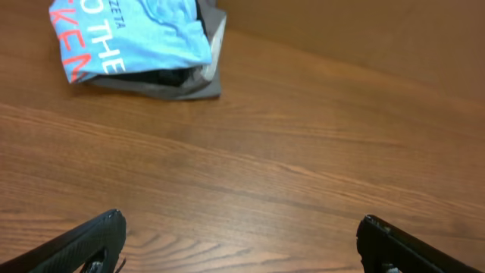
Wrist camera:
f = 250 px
Q1. vertical offset, wrist-cam image, gripper line to the fabric near column 126, row 36
I need it in cm. A rough figure will do. Answer in JSON. Use signs: + is down.
A1. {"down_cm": -4}

Q2. Is 20cm more than the distance from the fingertips to the grey garment near column 201, row 86? Answer in JSON.
A2. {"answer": false}

Q3. What distance separates the fabric near column 126, row 36 from the camera, in cm? A rough figure will do. Answer in JSON.
A3. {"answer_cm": 41}

Q4. The fabric near column 126, row 36, left or right of the fingertips, and how much, in cm? A rough figure will do. Answer in JSON. Count right as positive.
A4. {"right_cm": -19}

